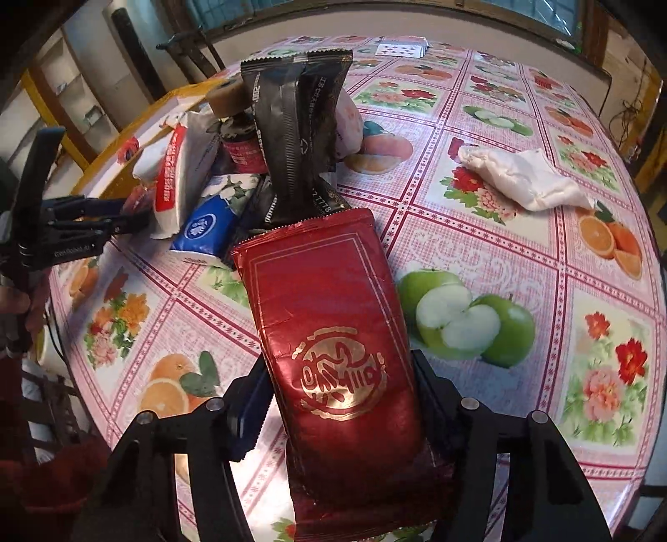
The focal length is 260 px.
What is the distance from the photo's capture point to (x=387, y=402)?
0.089 meters

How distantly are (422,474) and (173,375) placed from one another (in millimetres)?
161

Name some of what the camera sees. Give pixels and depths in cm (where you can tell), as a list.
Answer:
- black sachet (296, 124)
- red foil pouch (329, 313): 10.0 cm
- blue tissue pack (208, 225): 16.0 cm
- white cloth (520, 179): 13.9 cm

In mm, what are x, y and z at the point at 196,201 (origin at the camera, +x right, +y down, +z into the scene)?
(-113, -68, 173)

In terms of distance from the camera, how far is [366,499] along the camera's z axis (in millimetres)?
75

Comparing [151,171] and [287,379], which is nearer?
[287,379]

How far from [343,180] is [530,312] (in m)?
0.169

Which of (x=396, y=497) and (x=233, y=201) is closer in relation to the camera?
(x=396, y=497)

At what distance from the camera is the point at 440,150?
0.198 m

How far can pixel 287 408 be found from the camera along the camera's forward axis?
0.092 metres

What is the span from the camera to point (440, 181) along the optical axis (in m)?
0.182

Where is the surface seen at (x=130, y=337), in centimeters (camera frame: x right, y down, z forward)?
(-17.6, 4.2, 15.9)

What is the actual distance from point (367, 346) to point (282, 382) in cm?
3.6

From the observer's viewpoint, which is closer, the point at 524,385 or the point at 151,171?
the point at 524,385

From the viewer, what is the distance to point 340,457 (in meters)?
0.083

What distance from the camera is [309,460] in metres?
0.083

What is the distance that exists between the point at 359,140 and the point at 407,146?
0.046m

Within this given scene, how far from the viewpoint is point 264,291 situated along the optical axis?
0.105 metres
